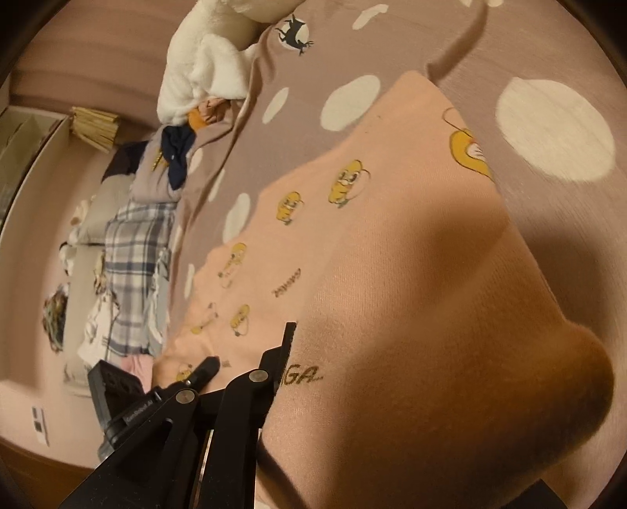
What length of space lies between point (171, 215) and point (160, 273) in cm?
26.3

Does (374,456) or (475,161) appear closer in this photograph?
(374,456)

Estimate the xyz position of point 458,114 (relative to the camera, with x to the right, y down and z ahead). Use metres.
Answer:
(0.069, -0.073, 0.081)

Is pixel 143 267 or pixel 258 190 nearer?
pixel 258 190

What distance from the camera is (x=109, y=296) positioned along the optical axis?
57.9 cm

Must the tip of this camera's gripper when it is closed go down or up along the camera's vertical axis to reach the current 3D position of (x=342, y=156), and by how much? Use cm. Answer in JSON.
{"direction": "up", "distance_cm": 10.8}

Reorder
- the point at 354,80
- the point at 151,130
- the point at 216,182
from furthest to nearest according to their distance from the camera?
1. the point at 151,130
2. the point at 216,182
3. the point at 354,80

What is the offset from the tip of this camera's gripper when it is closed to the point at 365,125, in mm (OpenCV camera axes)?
(33, -131, 6)

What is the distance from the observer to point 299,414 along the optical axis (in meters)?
0.06

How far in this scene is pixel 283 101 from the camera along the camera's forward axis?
0.26 metres

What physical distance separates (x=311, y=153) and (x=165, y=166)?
2.584 ft

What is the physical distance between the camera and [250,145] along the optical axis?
0.30 metres

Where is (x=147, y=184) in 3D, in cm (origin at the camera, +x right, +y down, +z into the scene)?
(-59.5, -30.6, 68.5)

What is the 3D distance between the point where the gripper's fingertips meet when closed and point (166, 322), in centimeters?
52.7

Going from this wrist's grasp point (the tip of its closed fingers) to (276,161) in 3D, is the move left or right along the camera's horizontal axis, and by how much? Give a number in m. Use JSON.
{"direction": "left", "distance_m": 0.038}

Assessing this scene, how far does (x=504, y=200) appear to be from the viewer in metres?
0.07

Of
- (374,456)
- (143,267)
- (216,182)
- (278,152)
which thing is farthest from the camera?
(143,267)

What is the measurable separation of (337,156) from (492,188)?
0.335 ft

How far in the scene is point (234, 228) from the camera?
0.865 ft

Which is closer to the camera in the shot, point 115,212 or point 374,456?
point 374,456

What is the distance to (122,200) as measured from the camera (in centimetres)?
84.2

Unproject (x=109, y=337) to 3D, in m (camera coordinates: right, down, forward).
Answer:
(-0.660, 0.224, 0.555)

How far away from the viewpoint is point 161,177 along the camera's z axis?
2.265ft

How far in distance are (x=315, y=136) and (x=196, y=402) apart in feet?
0.66

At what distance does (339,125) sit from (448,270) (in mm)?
144

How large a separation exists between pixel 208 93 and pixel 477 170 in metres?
0.53

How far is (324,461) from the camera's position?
0.170ft
